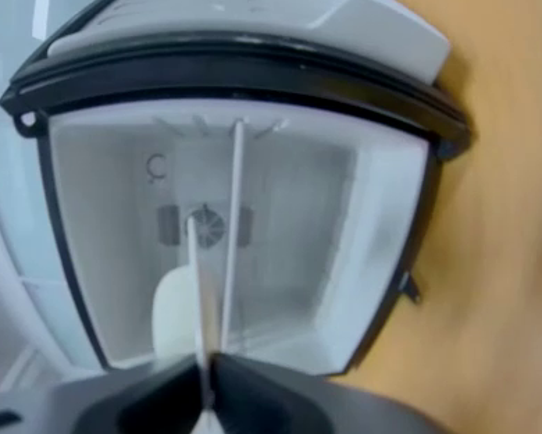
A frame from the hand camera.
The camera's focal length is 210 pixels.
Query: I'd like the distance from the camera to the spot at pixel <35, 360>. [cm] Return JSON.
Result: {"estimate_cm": 83.9}
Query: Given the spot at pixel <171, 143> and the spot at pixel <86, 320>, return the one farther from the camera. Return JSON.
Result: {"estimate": "spot at pixel <171, 143>"}
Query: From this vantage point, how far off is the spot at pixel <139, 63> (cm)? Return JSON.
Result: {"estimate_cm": 11.9}
